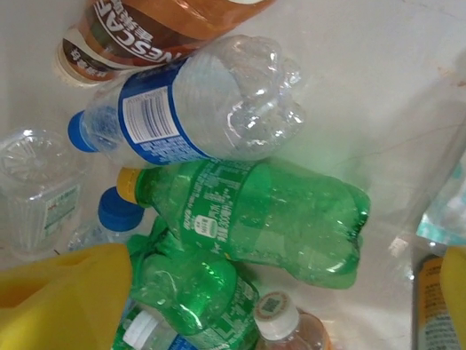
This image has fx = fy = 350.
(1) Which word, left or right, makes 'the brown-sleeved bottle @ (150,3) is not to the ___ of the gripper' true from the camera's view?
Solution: right
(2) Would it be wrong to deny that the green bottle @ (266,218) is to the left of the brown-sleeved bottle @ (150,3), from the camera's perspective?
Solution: no
